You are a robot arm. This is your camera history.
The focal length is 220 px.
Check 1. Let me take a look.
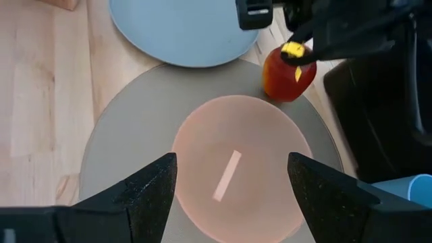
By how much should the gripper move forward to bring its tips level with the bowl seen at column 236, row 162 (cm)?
The approach-axis offset between the TCP and the bowl seen at column 236, row 162 is 17.5 centimeters.
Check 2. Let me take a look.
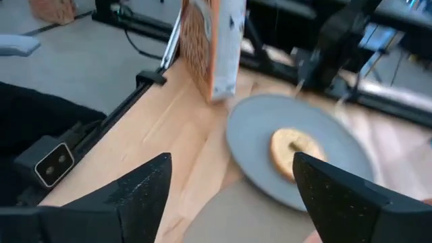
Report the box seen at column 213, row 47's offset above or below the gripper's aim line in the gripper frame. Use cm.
Viewed through the wrist-mounted camera, the box seen at column 213, row 47 is displaced vertically from the gripper's boresight by 4.4 centimeters up.
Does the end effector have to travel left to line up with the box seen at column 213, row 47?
yes
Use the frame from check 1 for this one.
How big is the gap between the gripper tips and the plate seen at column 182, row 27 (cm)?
The plate seen at column 182, row 27 lies roughly 33.2 centimeters from the fingertips.
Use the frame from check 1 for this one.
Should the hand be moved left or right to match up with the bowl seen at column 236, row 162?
To center on the bowl seen at column 236, row 162, the arm must translate right.
